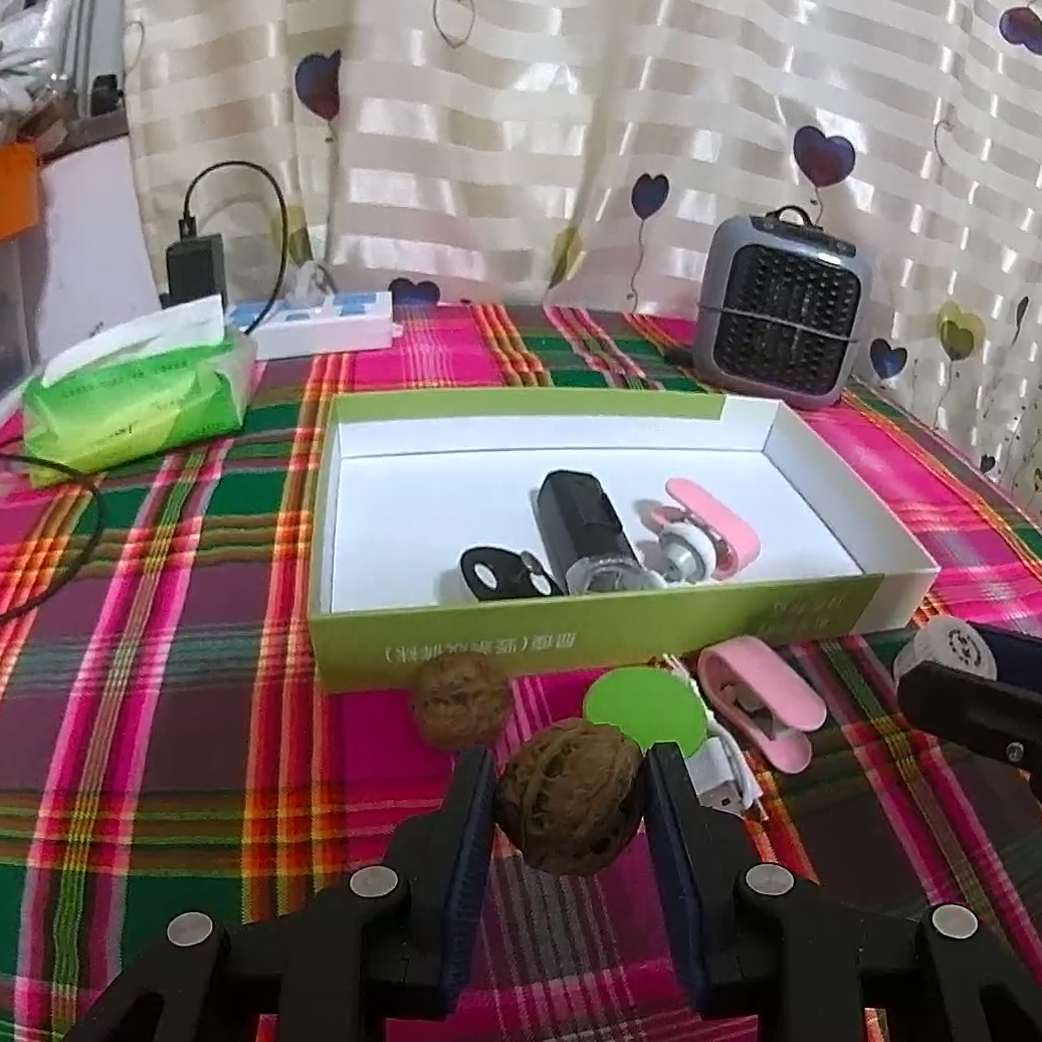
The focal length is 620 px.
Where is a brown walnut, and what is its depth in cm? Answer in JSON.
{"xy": [569, 809], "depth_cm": 10.6}
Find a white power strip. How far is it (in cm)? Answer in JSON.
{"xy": [323, 321], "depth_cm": 38.2}
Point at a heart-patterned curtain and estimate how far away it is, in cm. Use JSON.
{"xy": [669, 102], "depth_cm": 38.2}
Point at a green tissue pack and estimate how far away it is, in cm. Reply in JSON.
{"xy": [142, 399], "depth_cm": 26.0}
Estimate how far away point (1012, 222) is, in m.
0.48
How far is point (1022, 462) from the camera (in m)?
0.77
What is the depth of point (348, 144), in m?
0.36
